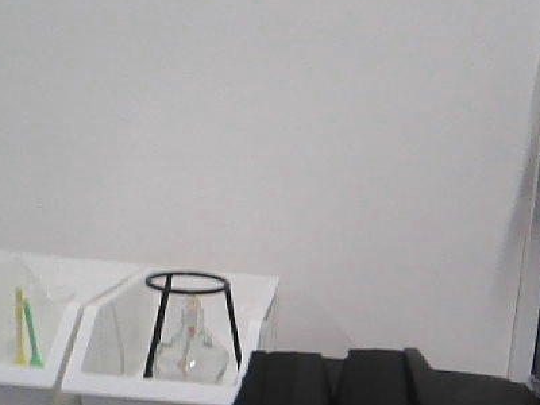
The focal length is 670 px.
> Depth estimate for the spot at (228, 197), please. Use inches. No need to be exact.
33
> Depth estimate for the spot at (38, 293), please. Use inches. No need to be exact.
31
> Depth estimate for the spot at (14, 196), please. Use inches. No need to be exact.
34
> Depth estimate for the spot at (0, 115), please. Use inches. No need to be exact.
34
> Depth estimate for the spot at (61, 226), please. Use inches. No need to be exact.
34
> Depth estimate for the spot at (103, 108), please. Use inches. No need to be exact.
33
